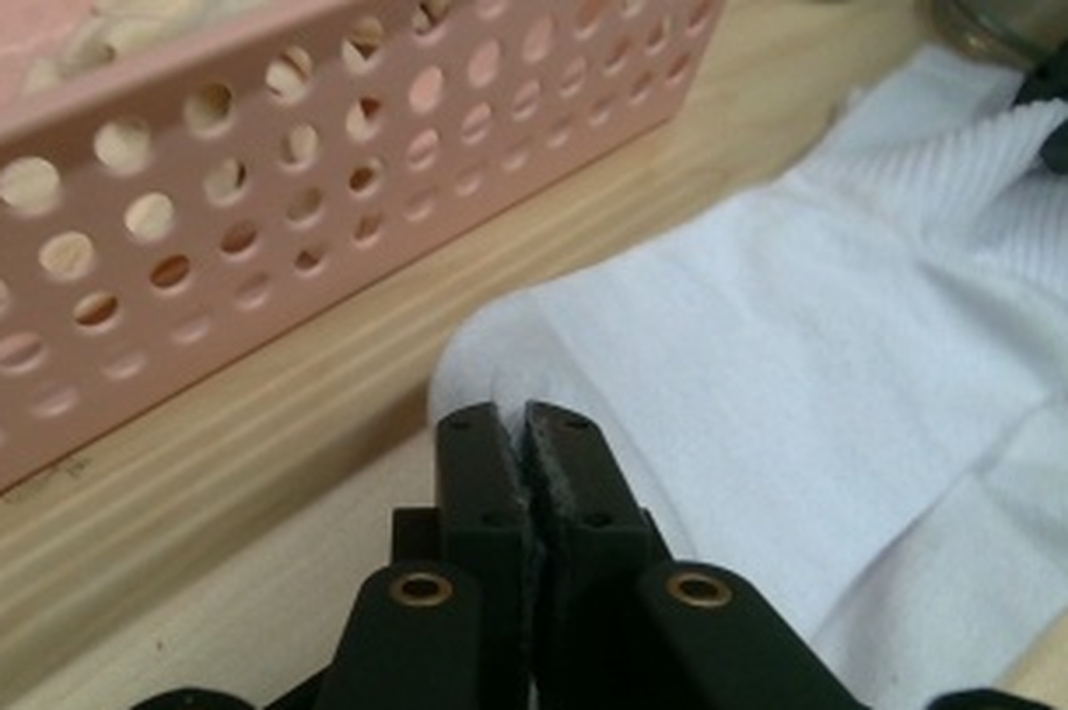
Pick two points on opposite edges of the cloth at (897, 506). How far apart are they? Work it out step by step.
True size ≈ 12.8 cm
Opposite edges: (721, 206), (997, 677)
Apparent size = √((997 - 721)² + (677 - 206)²) = 546 px
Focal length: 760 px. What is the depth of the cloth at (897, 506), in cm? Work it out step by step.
Distance from the camera = focal length · true size / apparent size = 760 · 12.8 / 546 = 17.8 cm
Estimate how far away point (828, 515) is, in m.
0.163
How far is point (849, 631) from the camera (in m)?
0.147
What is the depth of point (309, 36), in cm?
12.3
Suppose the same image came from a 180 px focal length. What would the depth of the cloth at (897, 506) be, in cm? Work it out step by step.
Distance from the camera = focal length · true size / apparent size = 180 · 12.8 / 546 = 4.2 cm
